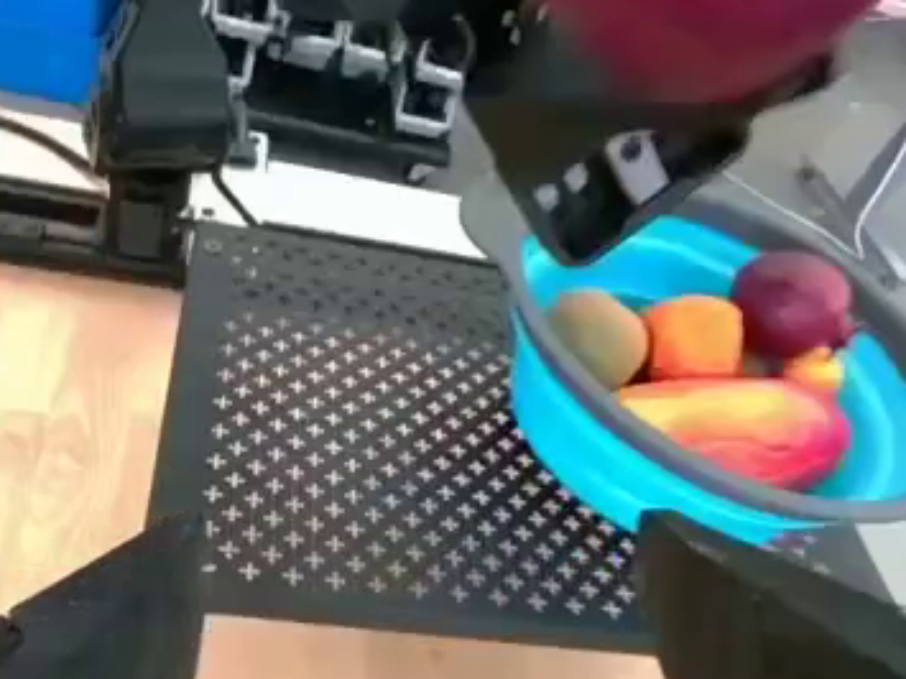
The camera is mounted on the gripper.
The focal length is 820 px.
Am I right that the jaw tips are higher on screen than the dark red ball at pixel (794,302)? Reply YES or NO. NO
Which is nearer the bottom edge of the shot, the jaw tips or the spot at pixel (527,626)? The spot at pixel (527,626)
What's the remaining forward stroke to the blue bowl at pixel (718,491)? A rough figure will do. Roughly 0.15 m
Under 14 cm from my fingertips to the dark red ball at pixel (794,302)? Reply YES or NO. NO
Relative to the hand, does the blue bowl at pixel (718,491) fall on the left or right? Right
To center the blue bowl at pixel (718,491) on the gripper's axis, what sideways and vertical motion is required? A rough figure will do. Right: 0.12 m, then down: 0.07 m
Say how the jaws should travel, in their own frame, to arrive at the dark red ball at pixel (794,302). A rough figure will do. Right: 0.18 m, then down: 0.03 m, then forward: 0.24 m
